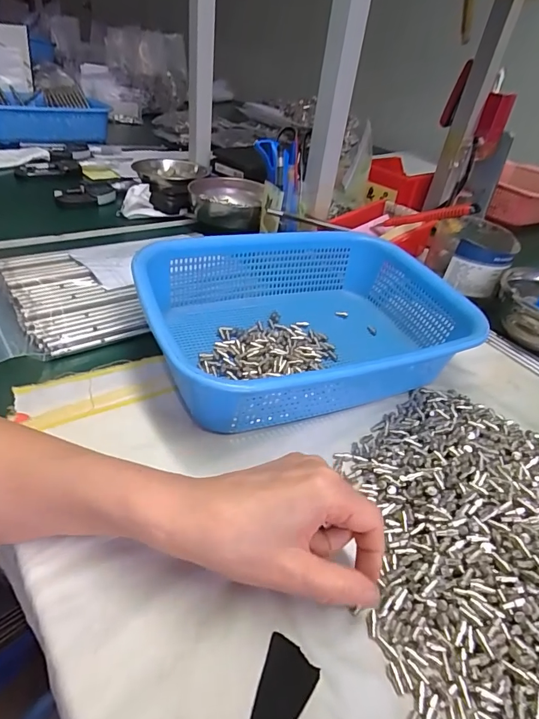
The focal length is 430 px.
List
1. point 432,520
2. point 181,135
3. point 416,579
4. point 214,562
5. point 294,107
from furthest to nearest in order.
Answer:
1. point 181,135
2. point 294,107
3. point 432,520
4. point 416,579
5. point 214,562

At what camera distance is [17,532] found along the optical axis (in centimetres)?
23.6

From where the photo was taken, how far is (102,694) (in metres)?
0.195

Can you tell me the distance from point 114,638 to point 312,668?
9.9cm

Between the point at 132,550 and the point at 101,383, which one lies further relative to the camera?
the point at 101,383

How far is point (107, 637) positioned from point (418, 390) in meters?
0.302

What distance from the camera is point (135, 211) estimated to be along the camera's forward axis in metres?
0.635

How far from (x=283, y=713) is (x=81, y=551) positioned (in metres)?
0.135

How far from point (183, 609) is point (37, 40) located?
6.414 feet

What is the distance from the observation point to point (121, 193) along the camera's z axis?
2.346ft

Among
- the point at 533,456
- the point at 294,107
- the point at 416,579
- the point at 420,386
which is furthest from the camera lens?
the point at 294,107

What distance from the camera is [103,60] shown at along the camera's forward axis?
1312mm

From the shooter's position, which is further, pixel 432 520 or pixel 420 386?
pixel 420 386

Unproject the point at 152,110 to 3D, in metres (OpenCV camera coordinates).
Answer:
(-0.377, -0.802, 1.380)

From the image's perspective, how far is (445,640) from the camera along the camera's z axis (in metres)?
0.227

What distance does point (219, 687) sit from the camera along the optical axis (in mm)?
202

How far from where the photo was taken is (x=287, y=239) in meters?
0.449

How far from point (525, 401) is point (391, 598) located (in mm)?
253

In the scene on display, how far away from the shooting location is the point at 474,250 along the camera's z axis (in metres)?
0.494

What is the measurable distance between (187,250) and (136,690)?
331 millimetres

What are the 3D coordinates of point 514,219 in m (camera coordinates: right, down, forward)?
(0.460, -0.264, 0.806)

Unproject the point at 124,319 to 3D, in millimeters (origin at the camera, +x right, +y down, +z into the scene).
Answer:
(-139, -38, 410)

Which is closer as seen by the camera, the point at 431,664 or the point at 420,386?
the point at 431,664
